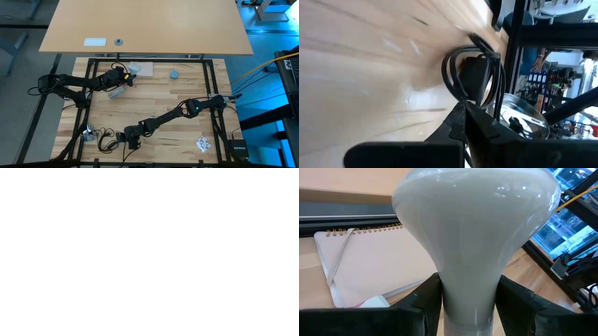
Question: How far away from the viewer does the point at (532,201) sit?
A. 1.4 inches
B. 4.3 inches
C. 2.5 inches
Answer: C. 2.5 inches

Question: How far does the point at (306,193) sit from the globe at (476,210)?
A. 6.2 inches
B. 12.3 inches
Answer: B. 12.3 inches

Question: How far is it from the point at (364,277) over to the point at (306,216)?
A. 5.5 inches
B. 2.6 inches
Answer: A. 5.5 inches

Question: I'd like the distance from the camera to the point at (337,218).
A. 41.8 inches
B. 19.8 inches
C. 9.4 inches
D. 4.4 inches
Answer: C. 9.4 inches

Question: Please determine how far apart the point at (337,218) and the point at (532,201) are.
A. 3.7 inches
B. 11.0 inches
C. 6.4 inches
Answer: B. 11.0 inches

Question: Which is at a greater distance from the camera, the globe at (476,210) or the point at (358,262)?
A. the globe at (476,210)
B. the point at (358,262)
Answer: B. the point at (358,262)

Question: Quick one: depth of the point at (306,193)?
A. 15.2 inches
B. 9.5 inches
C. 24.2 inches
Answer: B. 9.5 inches

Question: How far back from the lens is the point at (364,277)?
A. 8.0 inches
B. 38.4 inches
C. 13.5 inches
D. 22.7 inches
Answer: A. 8.0 inches

